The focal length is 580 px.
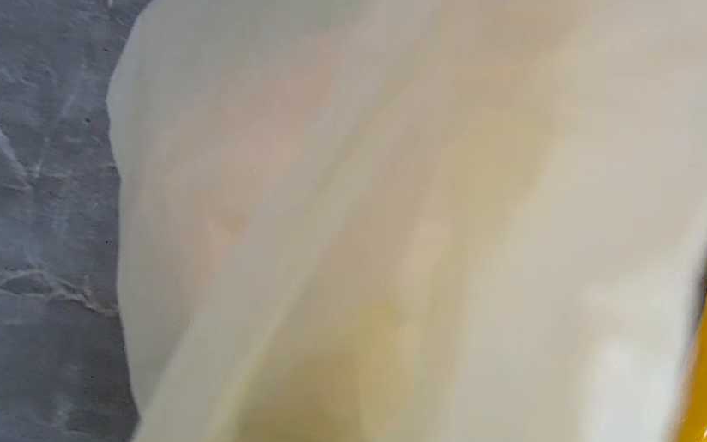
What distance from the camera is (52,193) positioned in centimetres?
12.5

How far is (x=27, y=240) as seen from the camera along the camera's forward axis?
123 mm

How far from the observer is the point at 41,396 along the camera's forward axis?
0.123 m

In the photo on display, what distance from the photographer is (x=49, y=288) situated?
124 millimetres

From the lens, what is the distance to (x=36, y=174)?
0.406 ft

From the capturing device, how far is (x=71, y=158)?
4.95 inches

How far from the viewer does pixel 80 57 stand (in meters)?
0.127
